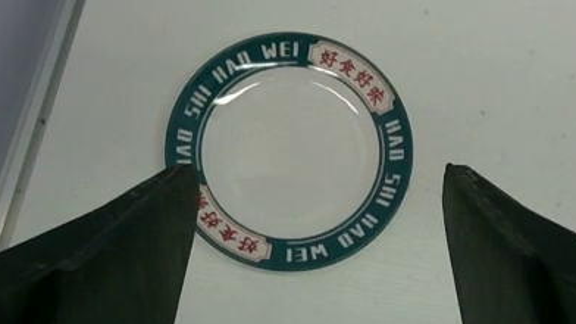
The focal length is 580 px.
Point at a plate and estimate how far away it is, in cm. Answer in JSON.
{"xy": [293, 128], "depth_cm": 47.8}
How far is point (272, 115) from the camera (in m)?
0.48
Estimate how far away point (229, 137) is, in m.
0.47
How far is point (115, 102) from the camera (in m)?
0.48
